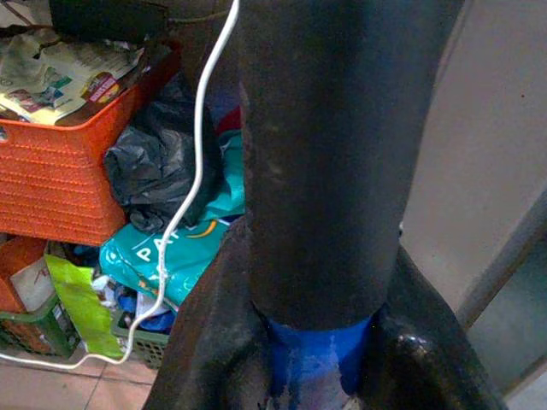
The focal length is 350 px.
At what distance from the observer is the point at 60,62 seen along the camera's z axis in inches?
20.18

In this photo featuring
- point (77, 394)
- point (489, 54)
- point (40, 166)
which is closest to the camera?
point (489, 54)

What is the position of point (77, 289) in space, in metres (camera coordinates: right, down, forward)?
(-0.375, 0.170, 0.667)

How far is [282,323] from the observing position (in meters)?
0.058

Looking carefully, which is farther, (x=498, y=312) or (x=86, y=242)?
(x=86, y=242)

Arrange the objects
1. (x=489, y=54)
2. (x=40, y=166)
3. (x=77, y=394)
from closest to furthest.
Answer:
1. (x=489, y=54)
2. (x=40, y=166)
3. (x=77, y=394)

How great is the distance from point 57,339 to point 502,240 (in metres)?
0.867

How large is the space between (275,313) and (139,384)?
938 mm

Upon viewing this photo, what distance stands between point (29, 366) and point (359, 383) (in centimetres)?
104.8

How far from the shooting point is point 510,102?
0.208 meters

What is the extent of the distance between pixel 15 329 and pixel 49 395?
0.192 m

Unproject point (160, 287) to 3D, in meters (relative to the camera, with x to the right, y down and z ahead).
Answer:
(-0.148, 0.114, 0.457)

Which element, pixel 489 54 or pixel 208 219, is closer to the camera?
pixel 489 54

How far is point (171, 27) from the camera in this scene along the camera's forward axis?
62.7 cm

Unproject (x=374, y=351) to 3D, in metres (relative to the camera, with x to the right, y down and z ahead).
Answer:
(0.018, 0.027, 0.062)

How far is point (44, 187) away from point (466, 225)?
0.478m

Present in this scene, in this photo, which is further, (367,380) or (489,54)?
(489,54)

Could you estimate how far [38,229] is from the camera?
515mm

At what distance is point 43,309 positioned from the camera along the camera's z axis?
27.84 inches

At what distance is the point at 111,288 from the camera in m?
0.661

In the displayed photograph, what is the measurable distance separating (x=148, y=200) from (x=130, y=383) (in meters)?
0.587

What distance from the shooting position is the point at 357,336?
0.197 feet

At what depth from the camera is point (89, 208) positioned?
0.471 m
